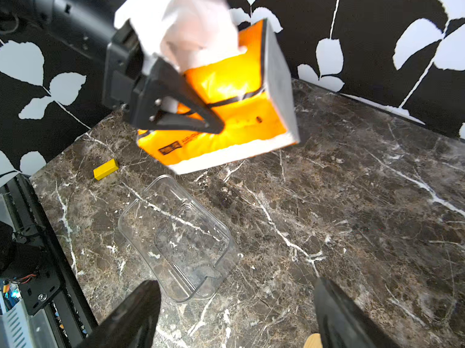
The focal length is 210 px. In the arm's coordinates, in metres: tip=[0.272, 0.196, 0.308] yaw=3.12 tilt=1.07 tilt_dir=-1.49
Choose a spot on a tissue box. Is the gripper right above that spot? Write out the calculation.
Tissue box: at (244, 86)
Going straight down, the gripper lands at: (267, 310)
Gap right in the picture ≈ 0.007 m, ignoring height (the point only appears left of the landing spot because of the viewpoint)
Gap up in the picture ≈ 0.132 m
Picture right, in the arm's axes = (cos(yaw), sin(yaw)) = (cos(3.12), sin(3.12)) = (-1.000, 0.022)
Picture up, in the arm's axes = (-sin(yaw), cos(yaw)) = (-0.022, -1.000)
Move = gap right × picture right + gap up × picture up = 0.007 × (-1.000, 0.022) + 0.132 × (-0.022, -1.000) = (-0.010, -0.132) m
New position = tip + move = (0.272, 0.196) + (-0.010, -0.132) = (0.262, 0.064) m
Length of the move = √((-0.010)² + (-0.132)²) = 0.132 m
Lined up (within 0.02 m)? 0.132 ≥ 0.02, so no
